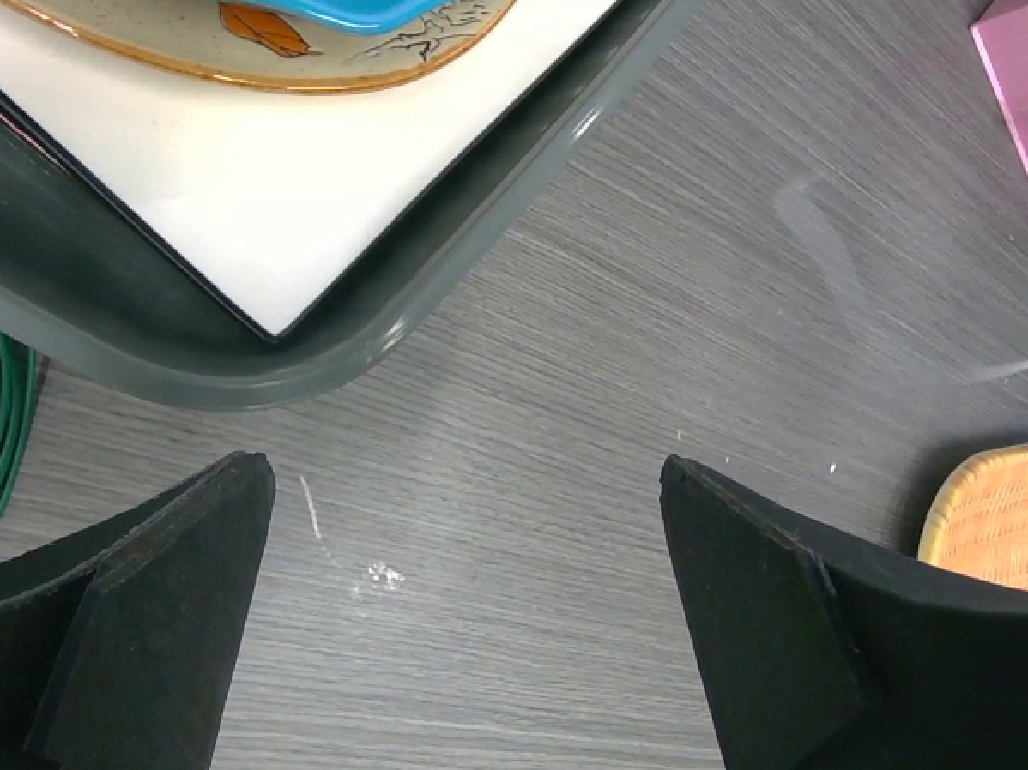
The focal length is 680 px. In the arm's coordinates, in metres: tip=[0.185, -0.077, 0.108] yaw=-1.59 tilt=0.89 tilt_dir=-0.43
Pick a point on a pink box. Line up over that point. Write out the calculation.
Pink box: at (999, 33)
Going straight down, the gripper lands at: (342, 424)
Offset right in the picture ≈ 0.365 m
Offset up in the picture ≈ 0.198 m
Picture right, in the arm's axes = (cos(yaw), sin(yaw)) = (cos(-1.59), sin(-1.59)) = (-0.019, -1.000)
Picture up, in the arm's axes = (-sin(yaw), cos(yaw)) = (1.000, -0.019)
Move = offset right * picture right + offset up * picture up = 0.365 * (-0.019, -1.000) + 0.198 * (1.000, -0.019) = (0.191, -0.369) m
New position = tip + move = (0.185, -0.077) + (0.191, -0.369) = (0.376, -0.446) m
Distance to move = sqrt(0.191^2 + (-0.369)^2) = 0.416 m
Lined up before the move (within 0.02 m)? 0.416 >= 0.02, so no
